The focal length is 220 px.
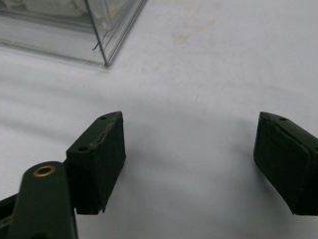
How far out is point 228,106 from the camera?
0.405 ft

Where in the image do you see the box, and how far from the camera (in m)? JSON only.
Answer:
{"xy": [85, 34], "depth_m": 0.155}

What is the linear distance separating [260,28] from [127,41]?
98mm

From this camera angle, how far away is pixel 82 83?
135 millimetres

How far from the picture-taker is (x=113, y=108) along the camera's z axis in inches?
4.94

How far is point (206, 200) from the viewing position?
100 mm

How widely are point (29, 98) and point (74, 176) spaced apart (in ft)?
0.29

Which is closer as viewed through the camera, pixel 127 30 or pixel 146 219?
pixel 146 219

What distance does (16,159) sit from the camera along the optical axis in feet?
0.37

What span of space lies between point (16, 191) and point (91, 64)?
0.08m

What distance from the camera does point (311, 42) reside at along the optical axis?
0.481ft

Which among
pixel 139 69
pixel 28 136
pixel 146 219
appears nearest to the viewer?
pixel 146 219

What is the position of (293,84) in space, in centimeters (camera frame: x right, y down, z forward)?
(8.4, -2.2, 13.0)

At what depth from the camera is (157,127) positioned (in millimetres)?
119

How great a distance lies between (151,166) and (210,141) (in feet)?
0.11

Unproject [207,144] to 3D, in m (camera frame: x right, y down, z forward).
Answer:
(0.026, 0.013, 0.113)

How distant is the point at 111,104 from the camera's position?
0.13m

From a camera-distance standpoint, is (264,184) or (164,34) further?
(164,34)
